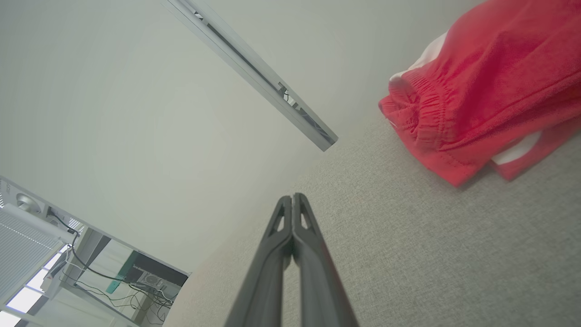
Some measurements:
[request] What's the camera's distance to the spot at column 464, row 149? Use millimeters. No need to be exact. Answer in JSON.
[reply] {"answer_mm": 165}
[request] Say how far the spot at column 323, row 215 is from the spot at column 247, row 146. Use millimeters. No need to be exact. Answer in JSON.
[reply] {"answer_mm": 502}
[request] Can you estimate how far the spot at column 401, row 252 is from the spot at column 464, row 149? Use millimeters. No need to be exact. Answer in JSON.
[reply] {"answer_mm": 93}
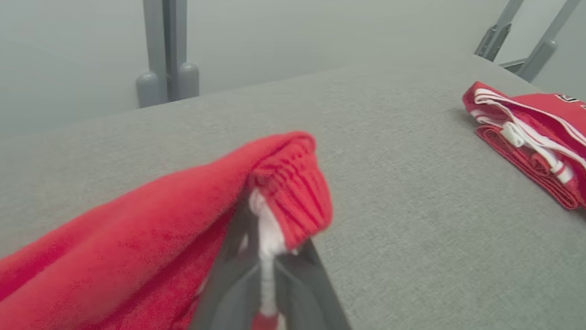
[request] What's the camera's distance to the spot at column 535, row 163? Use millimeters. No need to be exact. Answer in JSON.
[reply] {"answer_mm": 356}
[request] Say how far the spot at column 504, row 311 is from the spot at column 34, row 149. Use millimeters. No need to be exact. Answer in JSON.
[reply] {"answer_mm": 364}
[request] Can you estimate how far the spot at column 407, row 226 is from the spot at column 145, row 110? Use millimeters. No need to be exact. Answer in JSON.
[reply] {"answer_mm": 249}
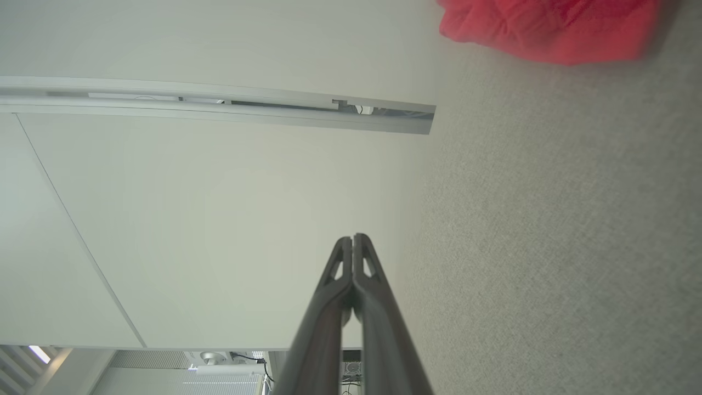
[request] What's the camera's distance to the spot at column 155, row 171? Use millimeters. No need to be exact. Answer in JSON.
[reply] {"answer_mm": 658}
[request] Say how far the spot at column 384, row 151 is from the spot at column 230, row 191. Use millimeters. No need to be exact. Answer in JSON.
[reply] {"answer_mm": 401}
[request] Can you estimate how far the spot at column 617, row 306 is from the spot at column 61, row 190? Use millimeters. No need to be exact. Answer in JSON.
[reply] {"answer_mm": 1024}
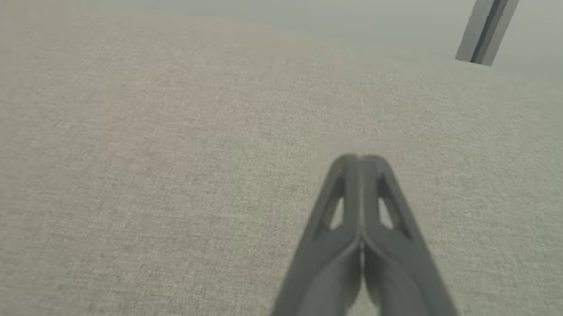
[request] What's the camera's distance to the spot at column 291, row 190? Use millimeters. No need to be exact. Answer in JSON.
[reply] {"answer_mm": 255}
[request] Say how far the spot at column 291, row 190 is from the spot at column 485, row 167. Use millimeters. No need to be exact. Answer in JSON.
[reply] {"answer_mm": 127}
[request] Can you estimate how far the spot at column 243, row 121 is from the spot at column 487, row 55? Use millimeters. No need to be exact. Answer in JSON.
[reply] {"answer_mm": 582}
